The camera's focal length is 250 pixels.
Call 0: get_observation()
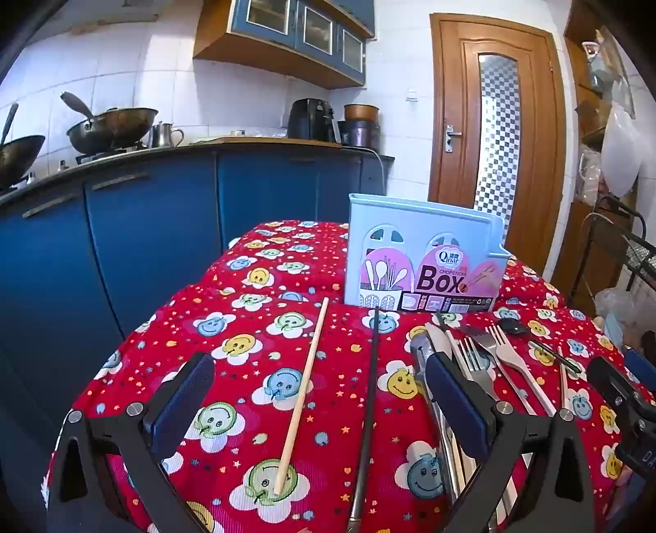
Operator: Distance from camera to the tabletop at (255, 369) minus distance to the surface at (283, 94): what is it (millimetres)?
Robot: Approx. -1053mm
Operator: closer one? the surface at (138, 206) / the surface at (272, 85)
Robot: The surface at (138, 206)
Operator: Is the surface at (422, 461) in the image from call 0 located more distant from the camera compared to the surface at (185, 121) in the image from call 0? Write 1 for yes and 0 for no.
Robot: 0
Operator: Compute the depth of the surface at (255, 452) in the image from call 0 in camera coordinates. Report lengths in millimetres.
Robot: Approx. 117mm
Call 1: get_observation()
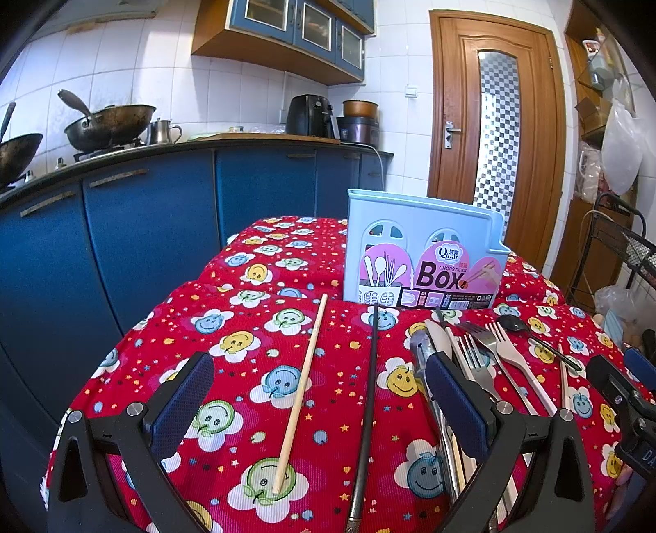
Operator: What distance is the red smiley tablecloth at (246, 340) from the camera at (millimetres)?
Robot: Approx. 199mm
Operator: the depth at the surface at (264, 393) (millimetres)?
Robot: Approx. 155mm
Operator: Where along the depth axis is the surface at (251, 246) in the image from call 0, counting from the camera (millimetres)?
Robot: Approx. 390mm
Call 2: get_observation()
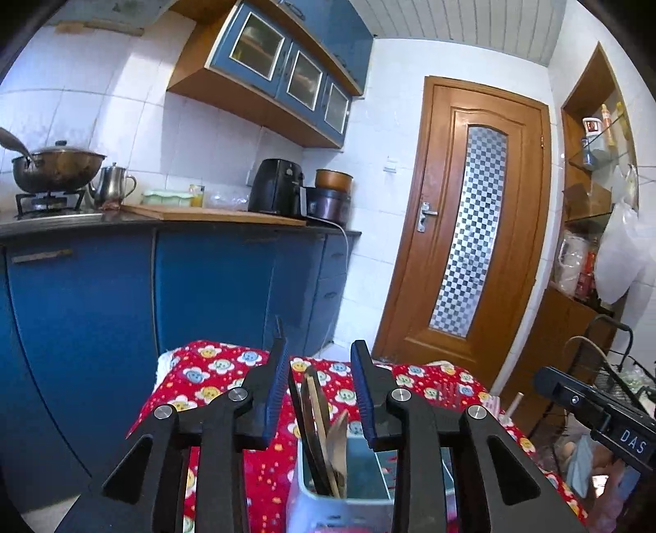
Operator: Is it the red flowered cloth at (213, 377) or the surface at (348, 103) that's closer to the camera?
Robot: The red flowered cloth at (213, 377)
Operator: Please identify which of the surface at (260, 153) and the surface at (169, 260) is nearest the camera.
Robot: The surface at (169, 260)
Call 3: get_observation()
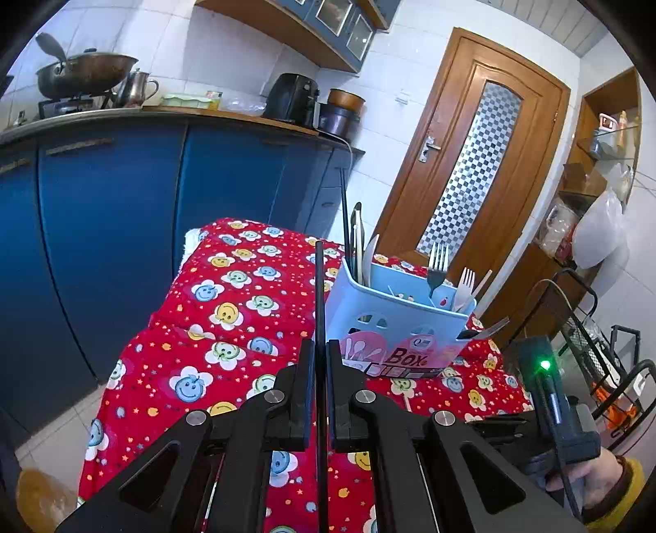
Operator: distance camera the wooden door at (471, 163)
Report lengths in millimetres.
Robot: Approx. 1216mm
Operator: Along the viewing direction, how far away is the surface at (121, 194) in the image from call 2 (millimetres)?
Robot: Approx. 648mm
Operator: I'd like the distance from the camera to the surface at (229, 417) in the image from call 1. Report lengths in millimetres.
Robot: Approx. 134mm
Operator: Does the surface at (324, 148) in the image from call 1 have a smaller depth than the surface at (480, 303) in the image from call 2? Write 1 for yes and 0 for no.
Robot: 1
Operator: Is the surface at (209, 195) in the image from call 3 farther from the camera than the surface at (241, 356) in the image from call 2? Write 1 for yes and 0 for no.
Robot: 1
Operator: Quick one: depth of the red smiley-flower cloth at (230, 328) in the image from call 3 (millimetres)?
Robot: Approx. 277mm
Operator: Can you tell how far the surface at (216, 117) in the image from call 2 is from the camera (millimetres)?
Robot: Approx. 970mm
